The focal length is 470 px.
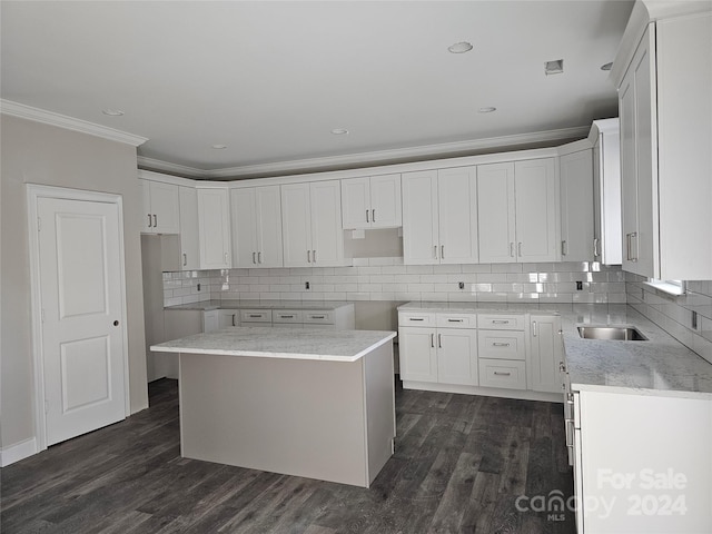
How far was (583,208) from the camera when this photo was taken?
4.47 metres

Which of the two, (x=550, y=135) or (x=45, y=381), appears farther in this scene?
(x=550, y=135)

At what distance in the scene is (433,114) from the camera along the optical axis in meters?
4.15

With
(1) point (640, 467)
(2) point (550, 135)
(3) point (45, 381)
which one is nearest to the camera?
(1) point (640, 467)

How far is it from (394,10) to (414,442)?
3020 millimetres

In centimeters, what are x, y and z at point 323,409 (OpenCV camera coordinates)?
(-22, 95, 315)

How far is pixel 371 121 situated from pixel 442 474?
2.99 m

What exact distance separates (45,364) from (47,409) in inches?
14.6

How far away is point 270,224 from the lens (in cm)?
604

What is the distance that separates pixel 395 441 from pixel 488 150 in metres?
3.30

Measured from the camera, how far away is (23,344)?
3668 mm

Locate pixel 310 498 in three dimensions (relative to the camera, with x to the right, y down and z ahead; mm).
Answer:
(-278, 1431, 2928)

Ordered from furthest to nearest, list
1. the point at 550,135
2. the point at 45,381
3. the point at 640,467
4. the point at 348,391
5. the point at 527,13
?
the point at 550,135 → the point at 45,381 → the point at 348,391 → the point at 527,13 → the point at 640,467

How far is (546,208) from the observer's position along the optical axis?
4.78m

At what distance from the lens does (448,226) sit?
518 cm

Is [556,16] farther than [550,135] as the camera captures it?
No

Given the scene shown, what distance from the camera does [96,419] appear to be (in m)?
4.23

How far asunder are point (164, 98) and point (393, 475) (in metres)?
3.20

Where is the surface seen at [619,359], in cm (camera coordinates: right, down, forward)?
(143, 50, 257)

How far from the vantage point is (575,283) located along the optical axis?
16.5 ft

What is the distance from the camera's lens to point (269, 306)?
19.3 feet

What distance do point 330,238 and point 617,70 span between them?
3696mm

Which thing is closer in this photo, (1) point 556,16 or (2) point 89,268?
(1) point 556,16
